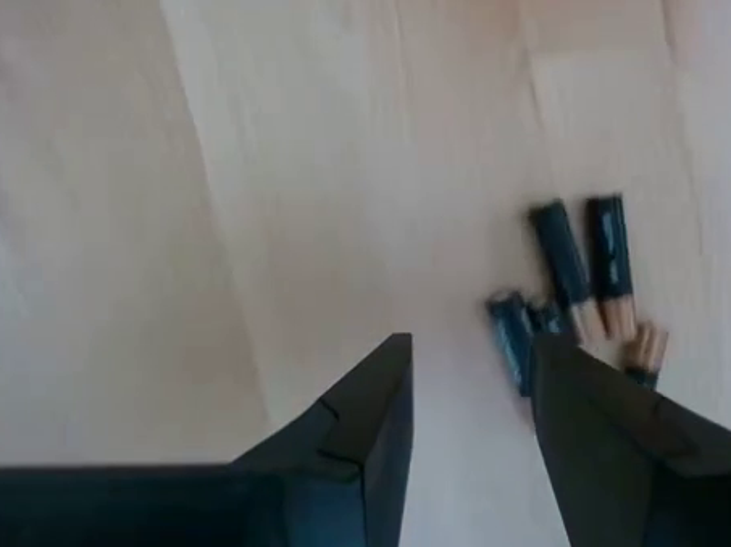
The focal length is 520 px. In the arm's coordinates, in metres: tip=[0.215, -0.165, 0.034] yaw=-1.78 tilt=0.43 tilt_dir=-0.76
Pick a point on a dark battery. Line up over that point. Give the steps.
Dark battery: at (505, 305)
Where the gripper would land: (419, 338)
Offset right in the image ≈ 0.024 m
Offset up in the image ≈ 0.009 m
Image right, in the arm's axes = (cos(yaw), sin(yaw)) = (cos(-1.78), sin(-1.78)) = (-0.208, -0.978)
Image up, in the arm's axes = (-sin(yaw), cos(yaw)) = (0.978, -0.208)
Move = offset right × image right + offset up × image up = 0.024 × (-0.208, -0.978) + 0.009 × (0.978, -0.208) = (0.004, -0.025) m
New position = tip + move = (0.215, -0.165) + (0.004, -0.025) = (0.219, -0.190) m
Distance to move = √(0.004² + (-0.025)²) = 0.025 m
Lined up before moving (within 0.02 m)? 0.025 ≥ 0.02, so no
